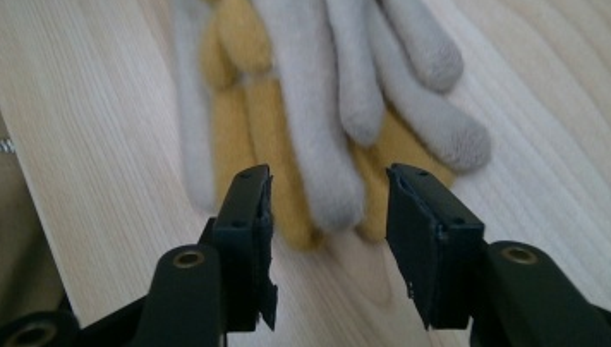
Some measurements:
Point (246, 23) — depth? (in inches) Just the number.
5.1

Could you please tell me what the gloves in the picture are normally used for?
They are normally worn to protect the hands, for example during manual work.

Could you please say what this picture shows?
The picture shows grey and yellow-brown gloves lying on a light wood-grain surface, with the black jaws of a gripper in front of them.

how much further back is point (100, 311) compared to the gloves at (338, 194)
(in inches) Just the number.
1.0

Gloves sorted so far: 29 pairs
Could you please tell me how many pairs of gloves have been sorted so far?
29 pairs.

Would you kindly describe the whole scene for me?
Grey and yellow-brown gloves lie on a pale surface with a wood-grain pattern. Two black gripper jaws reach in from the bottom of the view, open and close to the fingertips of the gloves. A darker, brownish area is visible past the edge of the surface on the left.

Work out how far point (86, 91) is from the camera's viewpoint. (in inches) Just the number.
6.8

Judging from the image, how far is the gloves at (338, 194) from point (86, 91)? (in inches) Just the number.
5.2

